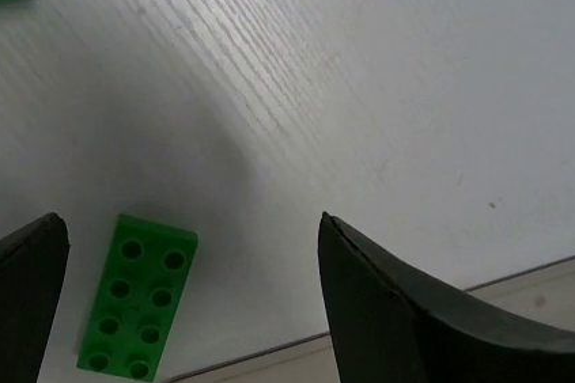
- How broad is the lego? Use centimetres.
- The lego: about 3.1 cm.
